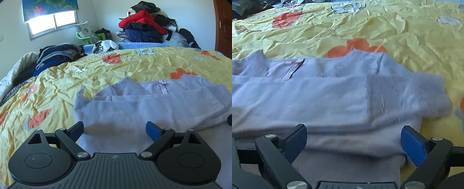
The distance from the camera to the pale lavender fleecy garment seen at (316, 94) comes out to 0.24 m.
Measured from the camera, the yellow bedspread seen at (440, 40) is 0.33 m away.
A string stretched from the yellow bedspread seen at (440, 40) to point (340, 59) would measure 0.19 m.
